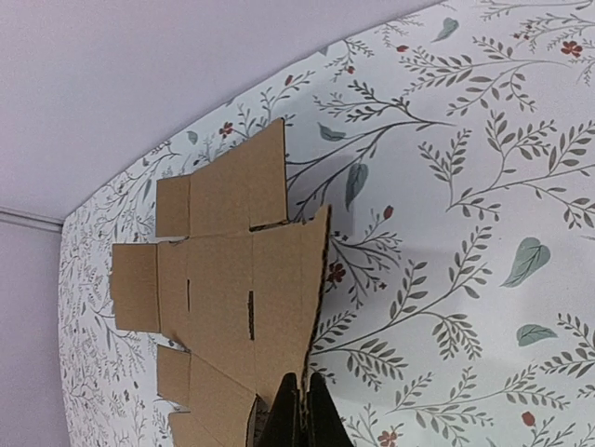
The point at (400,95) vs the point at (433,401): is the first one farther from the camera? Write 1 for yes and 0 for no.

1

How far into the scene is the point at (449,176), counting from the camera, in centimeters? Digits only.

17.2

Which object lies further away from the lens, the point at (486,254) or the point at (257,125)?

point at (257,125)

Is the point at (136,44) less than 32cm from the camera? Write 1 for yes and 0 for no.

1

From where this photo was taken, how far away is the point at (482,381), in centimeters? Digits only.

13.8

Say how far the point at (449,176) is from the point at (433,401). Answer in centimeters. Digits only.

13.2

